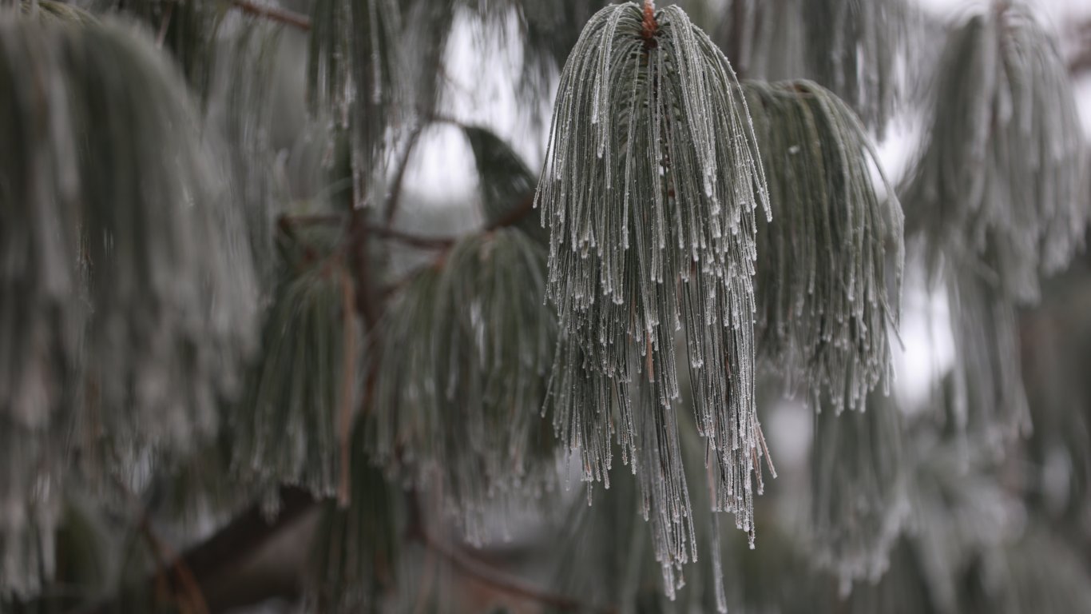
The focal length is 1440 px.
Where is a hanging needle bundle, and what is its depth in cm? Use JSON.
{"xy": [824, 245], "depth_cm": 76.9}
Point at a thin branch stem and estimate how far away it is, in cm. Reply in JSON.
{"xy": [506, 580], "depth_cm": 100.5}
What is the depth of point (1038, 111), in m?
0.92
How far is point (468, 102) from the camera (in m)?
1.03
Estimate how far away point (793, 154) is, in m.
0.78
